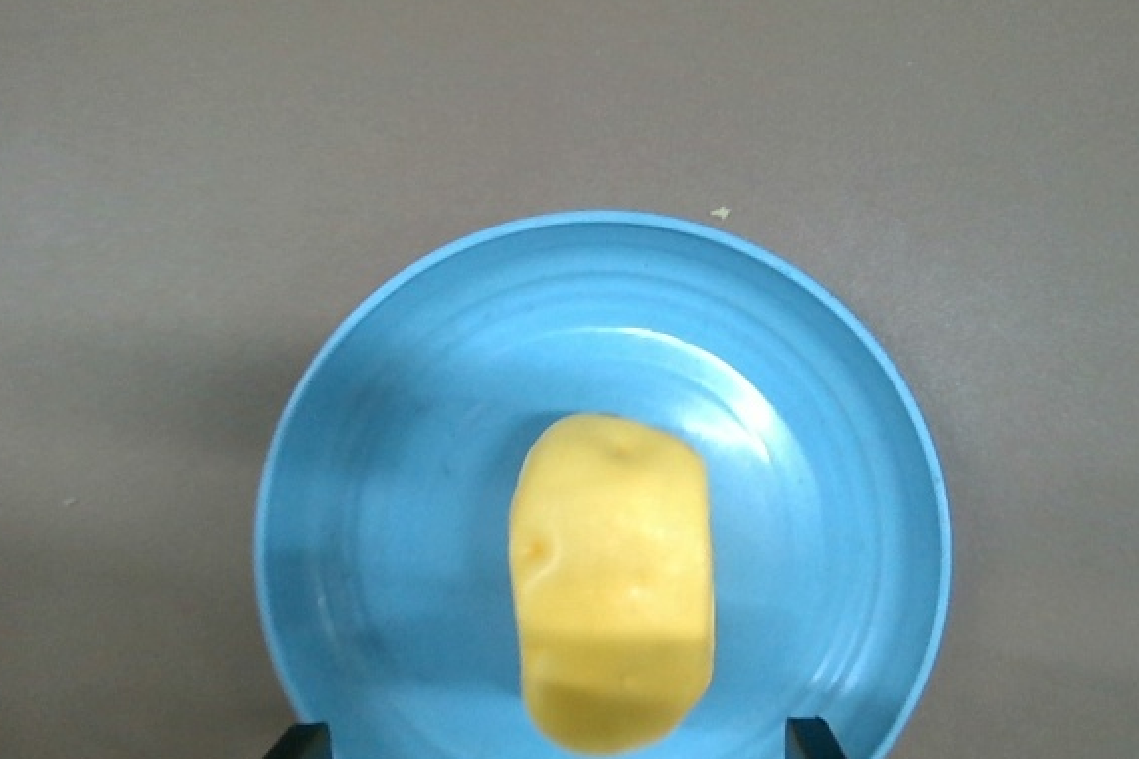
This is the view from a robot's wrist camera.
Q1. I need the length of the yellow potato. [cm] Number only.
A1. 8.9

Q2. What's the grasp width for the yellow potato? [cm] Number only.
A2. 5.0

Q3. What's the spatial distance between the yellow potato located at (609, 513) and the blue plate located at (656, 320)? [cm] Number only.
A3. 6.5

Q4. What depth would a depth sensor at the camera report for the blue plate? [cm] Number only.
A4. 22.6

